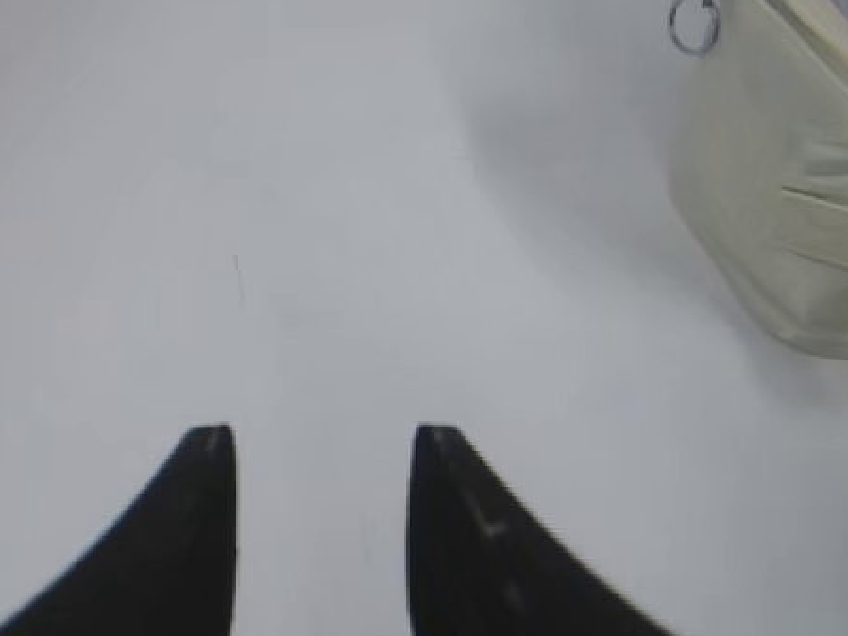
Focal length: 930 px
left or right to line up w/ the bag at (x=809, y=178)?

right

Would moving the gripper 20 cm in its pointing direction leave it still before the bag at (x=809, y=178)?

yes

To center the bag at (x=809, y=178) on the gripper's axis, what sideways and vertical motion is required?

19.6 cm right, then 3.4 cm down

